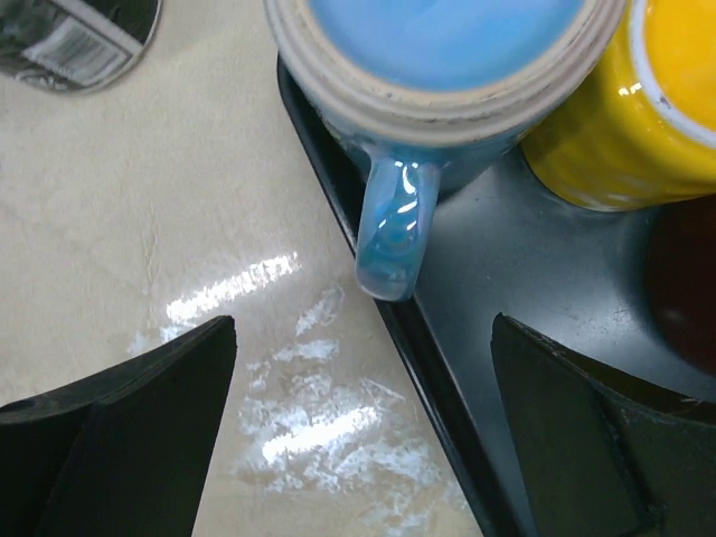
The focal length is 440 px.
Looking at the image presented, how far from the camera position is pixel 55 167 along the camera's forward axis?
8.86 inches

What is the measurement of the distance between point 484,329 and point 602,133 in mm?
105

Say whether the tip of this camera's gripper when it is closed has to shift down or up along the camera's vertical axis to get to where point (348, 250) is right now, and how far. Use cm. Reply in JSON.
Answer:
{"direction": "up", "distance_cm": 3.0}

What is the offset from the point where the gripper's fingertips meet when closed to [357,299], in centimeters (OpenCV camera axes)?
(-0.3, -0.6, 6.7)

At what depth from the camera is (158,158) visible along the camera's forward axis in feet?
0.722

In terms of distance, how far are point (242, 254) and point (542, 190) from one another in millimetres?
148

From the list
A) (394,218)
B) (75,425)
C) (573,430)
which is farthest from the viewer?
(394,218)

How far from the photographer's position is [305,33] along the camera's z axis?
0.098m

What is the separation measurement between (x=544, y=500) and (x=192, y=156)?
0.206 meters

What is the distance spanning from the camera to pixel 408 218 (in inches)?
4.61

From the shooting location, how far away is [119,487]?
80 mm

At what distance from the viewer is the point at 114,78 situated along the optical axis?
0.701 ft

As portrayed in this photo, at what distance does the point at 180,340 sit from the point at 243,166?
0.121 meters

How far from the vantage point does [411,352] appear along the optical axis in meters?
0.197

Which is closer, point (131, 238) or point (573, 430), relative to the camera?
point (573, 430)

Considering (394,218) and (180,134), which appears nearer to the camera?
(394,218)

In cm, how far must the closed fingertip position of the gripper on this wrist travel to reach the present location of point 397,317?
5.1

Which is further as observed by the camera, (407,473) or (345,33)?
(407,473)

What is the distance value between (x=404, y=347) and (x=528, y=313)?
0.064 m

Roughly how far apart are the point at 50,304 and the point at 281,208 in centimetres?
13.6

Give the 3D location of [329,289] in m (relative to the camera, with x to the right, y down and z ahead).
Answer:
(-0.018, 0.007, 0.218)

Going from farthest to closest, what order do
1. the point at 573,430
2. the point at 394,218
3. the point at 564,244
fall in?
1. the point at 564,244
2. the point at 394,218
3. the point at 573,430

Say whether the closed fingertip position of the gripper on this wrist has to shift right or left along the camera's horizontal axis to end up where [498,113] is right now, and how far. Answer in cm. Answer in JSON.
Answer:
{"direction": "right", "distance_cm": 3.0}

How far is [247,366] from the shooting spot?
224mm

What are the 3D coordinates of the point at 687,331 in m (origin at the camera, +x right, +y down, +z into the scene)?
(0.141, 0.025, 0.191)

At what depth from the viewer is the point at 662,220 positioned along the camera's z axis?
0.658ft

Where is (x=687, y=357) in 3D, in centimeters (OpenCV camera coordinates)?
(14.8, 3.8, 20.1)
